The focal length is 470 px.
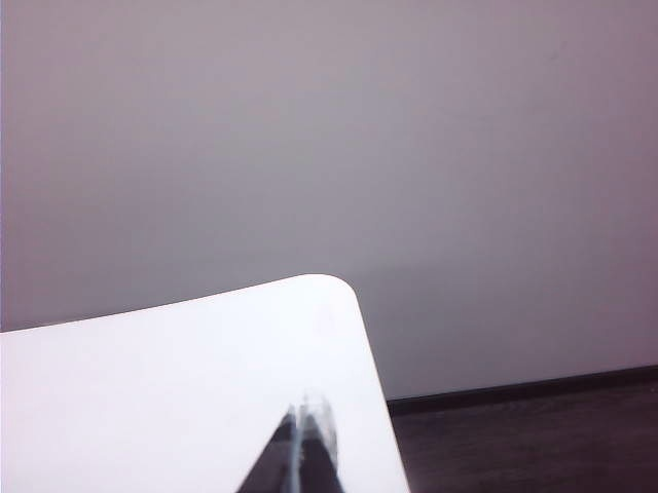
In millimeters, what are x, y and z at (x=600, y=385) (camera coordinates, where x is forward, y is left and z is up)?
(1170, -662, -351)

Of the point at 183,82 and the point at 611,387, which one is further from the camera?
the point at 611,387

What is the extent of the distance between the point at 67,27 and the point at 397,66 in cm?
43.3

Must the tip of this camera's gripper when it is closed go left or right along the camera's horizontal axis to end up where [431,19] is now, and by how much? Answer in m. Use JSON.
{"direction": "right", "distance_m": 0.136}

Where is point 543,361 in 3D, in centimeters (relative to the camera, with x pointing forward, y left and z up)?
(105.7, -46.9, -26.1)

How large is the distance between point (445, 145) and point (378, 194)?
13.1 cm

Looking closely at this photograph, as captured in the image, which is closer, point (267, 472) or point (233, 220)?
point (267, 472)

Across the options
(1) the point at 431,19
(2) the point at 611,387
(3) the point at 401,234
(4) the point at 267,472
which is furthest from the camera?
(2) the point at 611,387

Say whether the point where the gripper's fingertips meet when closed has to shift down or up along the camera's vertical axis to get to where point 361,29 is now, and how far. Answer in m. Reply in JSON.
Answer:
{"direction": "up", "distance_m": 0.323}

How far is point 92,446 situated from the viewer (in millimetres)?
352

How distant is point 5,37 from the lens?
0.598 metres

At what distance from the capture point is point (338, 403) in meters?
0.373

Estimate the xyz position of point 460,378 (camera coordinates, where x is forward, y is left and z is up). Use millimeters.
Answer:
(1067, -285, -304)

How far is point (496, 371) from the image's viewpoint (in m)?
1.063

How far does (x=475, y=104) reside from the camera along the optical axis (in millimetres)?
697

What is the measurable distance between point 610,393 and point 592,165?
702mm

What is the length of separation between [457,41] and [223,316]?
47.9 centimetres

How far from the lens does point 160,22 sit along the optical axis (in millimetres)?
601

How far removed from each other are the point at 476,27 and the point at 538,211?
0.342m

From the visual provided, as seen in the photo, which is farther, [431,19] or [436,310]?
[436,310]

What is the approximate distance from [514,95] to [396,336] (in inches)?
20.43

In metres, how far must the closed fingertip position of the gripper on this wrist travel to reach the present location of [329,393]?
0.298

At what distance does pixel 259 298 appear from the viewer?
491 millimetres

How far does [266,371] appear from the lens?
0.405 metres

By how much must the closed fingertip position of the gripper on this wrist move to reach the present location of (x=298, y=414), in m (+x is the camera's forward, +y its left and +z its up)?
(0.269, 0.019, -0.095)

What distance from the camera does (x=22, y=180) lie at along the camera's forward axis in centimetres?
71.2

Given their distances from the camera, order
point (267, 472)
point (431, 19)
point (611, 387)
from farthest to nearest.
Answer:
point (611, 387) → point (431, 19) → point (267, 472)
